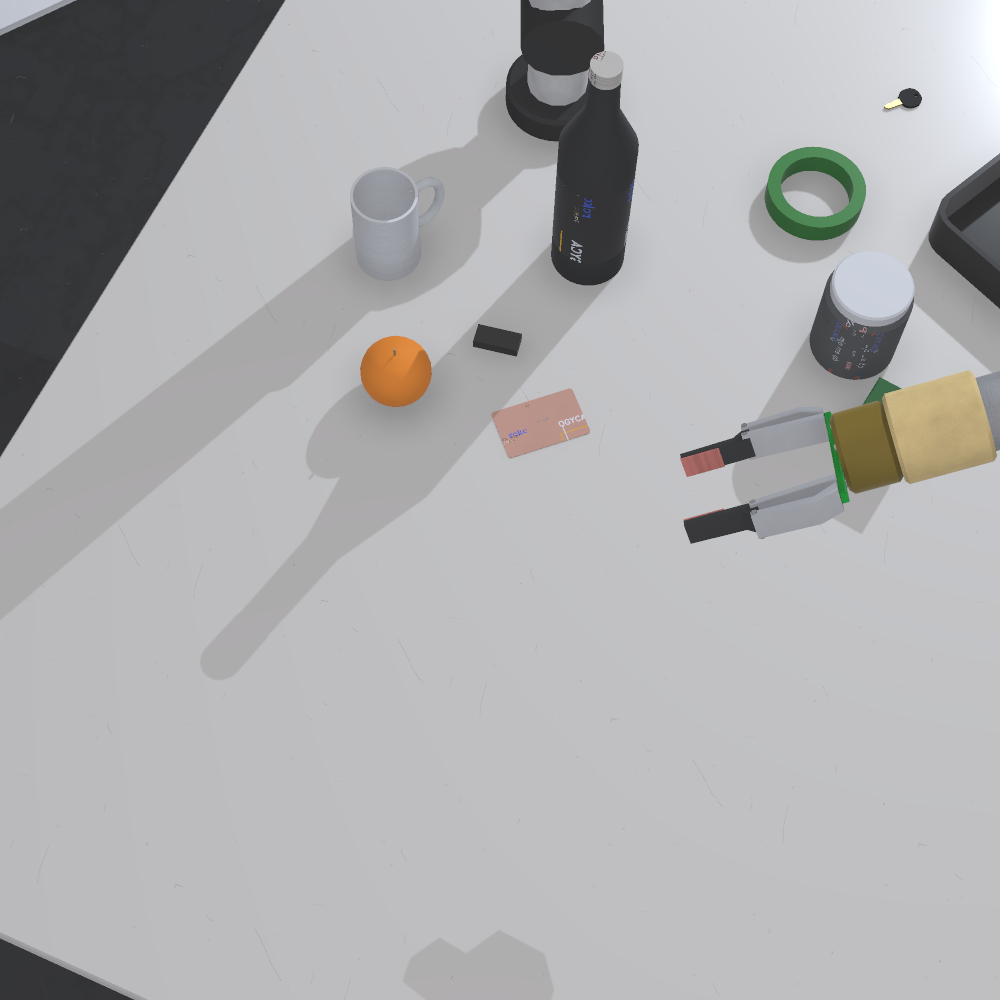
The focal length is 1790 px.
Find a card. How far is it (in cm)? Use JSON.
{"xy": [540, 423], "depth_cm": 177.1}
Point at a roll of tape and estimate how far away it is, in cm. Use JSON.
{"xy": [820, 164], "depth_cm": 189.9}
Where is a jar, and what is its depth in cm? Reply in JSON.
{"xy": [862, 315], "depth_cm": 169.8}
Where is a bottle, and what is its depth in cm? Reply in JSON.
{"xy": [595, 181], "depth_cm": 168.3}
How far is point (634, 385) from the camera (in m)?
1.792
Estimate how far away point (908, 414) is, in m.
1.391
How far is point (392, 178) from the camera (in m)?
1.791
